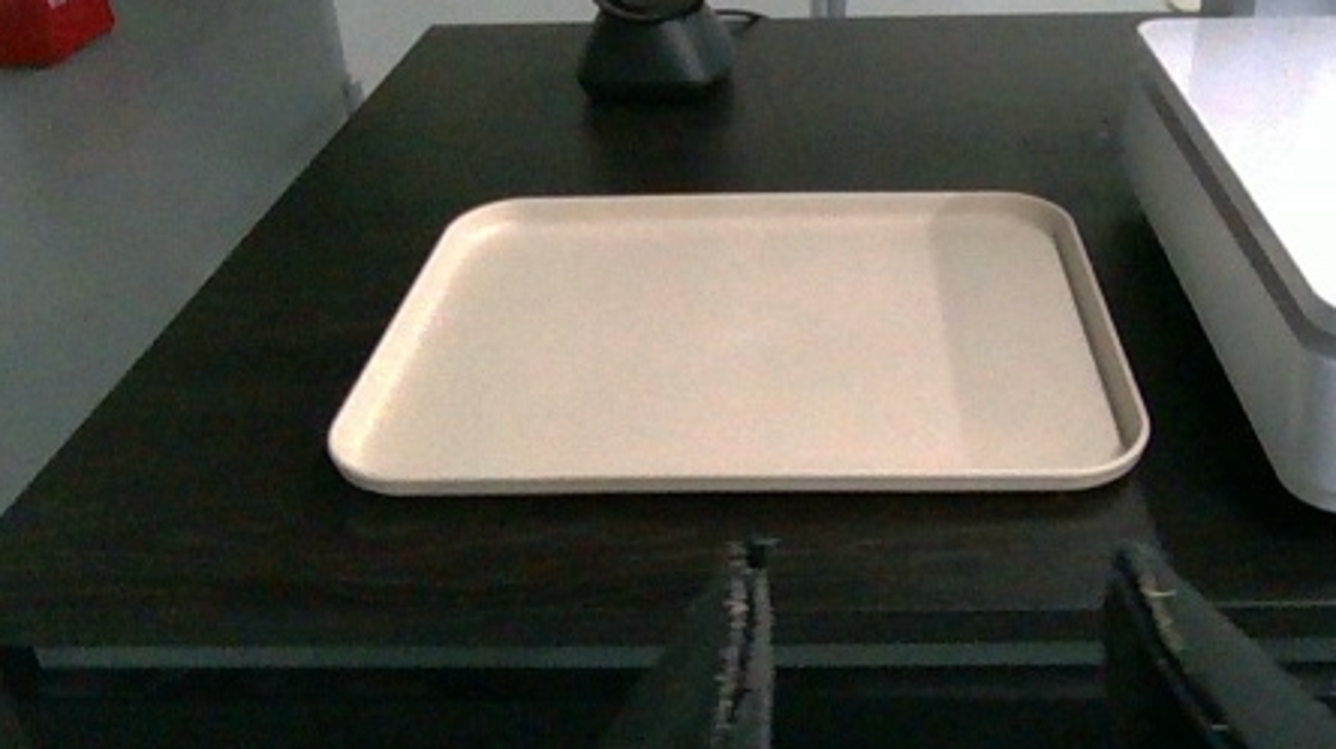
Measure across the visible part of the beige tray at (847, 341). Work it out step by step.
Actual size ~ 30.3 cm
Edge pixels: (379, 345), (1117, 340)
Apparent size = sqrt((1117 - 379)**2 + (345 - 340)**2) = 738 px
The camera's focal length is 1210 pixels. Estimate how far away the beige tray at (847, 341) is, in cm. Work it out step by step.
Depth = focal length * actual size / apparent size = 1210 * 30.3 / 738 = 49.7 cm
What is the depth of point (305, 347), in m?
0.522
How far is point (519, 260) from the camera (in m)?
0.578
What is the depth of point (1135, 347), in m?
0.502
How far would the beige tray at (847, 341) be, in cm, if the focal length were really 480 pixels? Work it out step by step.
Depth = focal length * actual size / apparent size = 480 * 30.3 / 738 = 19.7 cm
